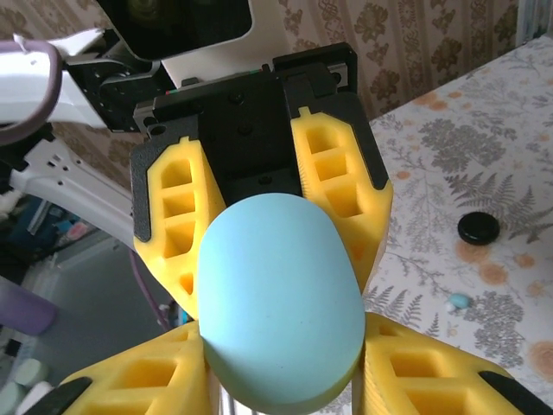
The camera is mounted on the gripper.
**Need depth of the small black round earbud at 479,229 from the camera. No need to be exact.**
43 centimetres

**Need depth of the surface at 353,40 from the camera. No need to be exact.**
66 centimetres

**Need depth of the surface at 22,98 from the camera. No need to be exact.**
27 centimetres

